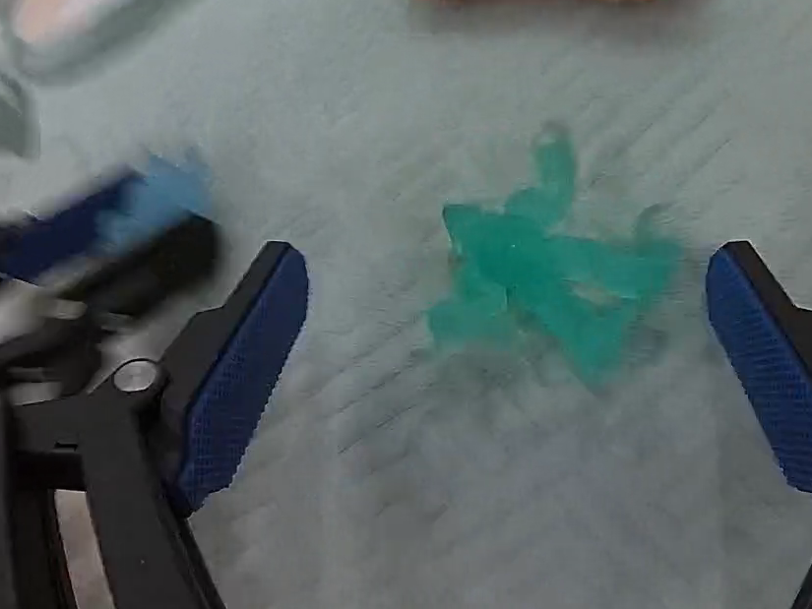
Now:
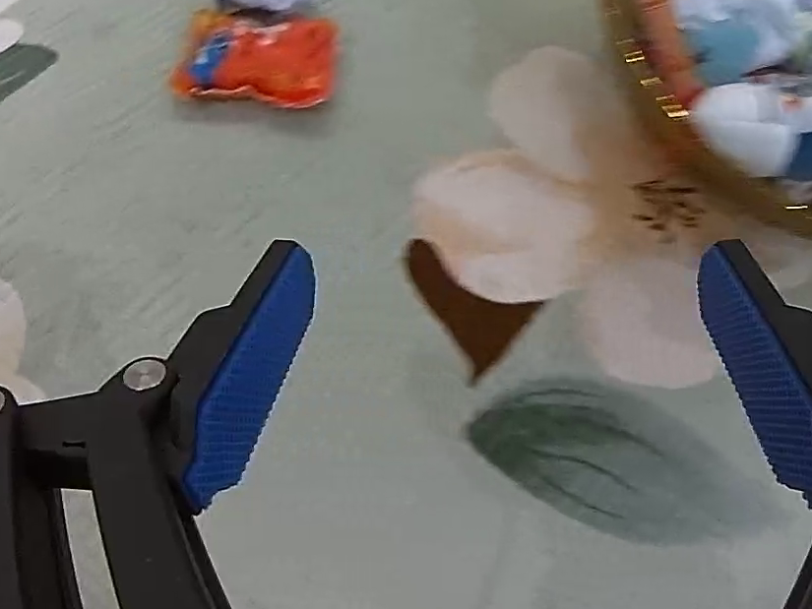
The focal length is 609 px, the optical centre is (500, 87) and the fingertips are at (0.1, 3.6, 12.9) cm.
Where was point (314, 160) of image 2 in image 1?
[680, 94]
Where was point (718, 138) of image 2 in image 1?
out of view
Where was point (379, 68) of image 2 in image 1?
out of view
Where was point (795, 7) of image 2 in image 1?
out of view
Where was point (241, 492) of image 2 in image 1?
out of view
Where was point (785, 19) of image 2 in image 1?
out of view
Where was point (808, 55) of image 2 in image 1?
out of view
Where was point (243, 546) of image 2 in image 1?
out of view
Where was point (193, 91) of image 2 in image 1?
out of view
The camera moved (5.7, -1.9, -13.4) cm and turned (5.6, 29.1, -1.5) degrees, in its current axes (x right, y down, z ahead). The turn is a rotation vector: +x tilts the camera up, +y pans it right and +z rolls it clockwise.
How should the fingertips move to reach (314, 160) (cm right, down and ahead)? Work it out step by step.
In image 1: (680, 94)
Lens distortion: too large to triangulate
Estimated depth ≈ 27.8 cm
Right of the camera ≈ -8.8 cm
Down from the camera ≈ 3.5 cm
Offset = (right, down, depth) − fingertips = (-8.8, 3.5, 27.8) − (0.1, 3.6, 12.9) = (-8.9, -0.1, 14.9) cm
Between the fingers? no
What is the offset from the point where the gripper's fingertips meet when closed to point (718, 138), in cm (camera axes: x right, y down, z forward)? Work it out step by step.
In image 1: out of view, so can't triangulate
Estimated depth ≈ 23.3 cm
Right of the camera ≈ 8.8 cm
Down from the camera ≈ 2.1 cm
Offset = (right, down, depth) − fingertips = (8.8, 2.1, 23.3) − (0.1, 3.6, 12.9) = (8.7, -1.5, 10.4) cm
Between the fingers? no
